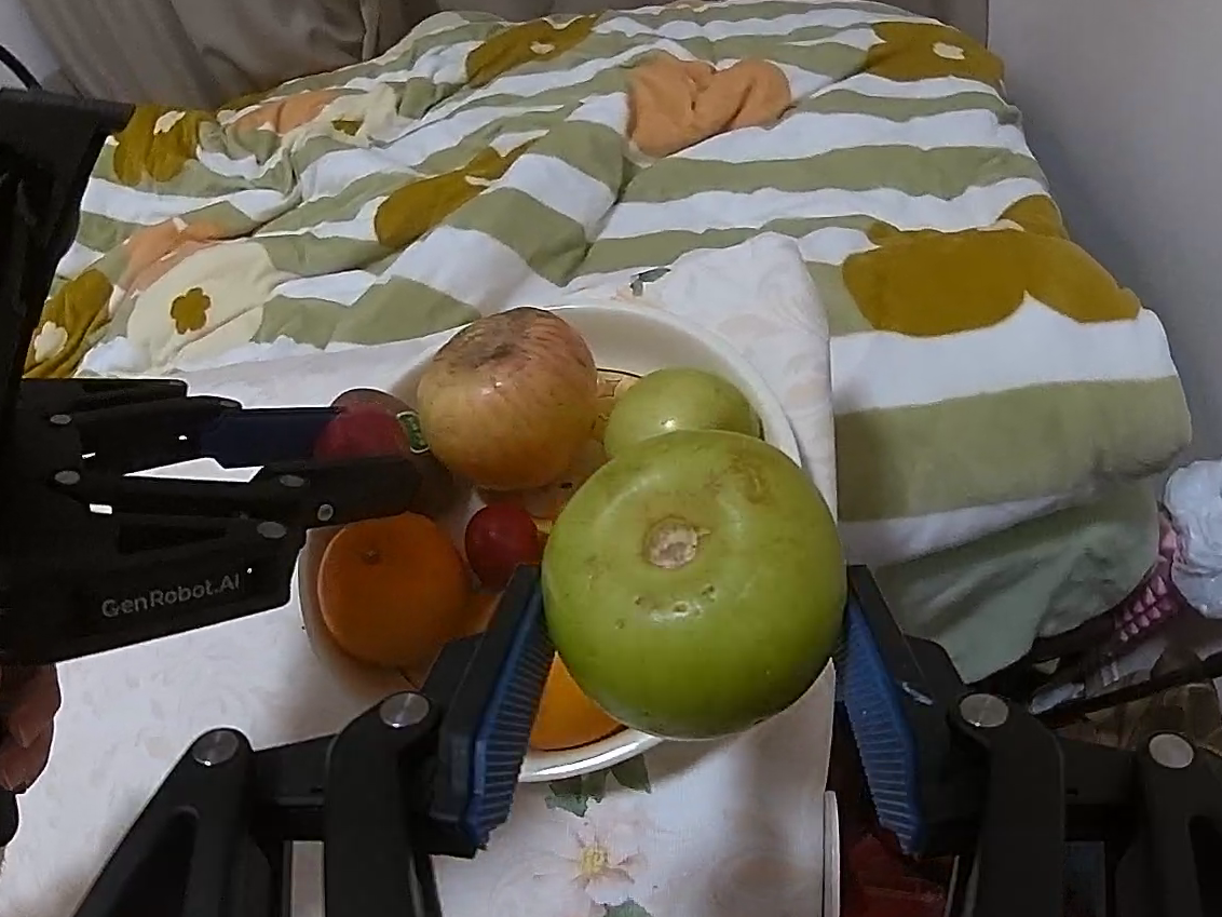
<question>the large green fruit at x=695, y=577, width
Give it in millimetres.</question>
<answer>47 mm.</answer>
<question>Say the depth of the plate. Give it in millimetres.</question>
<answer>287 mm.</answer>
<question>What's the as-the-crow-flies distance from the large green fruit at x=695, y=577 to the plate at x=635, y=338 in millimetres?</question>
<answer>205 mm.</answer>
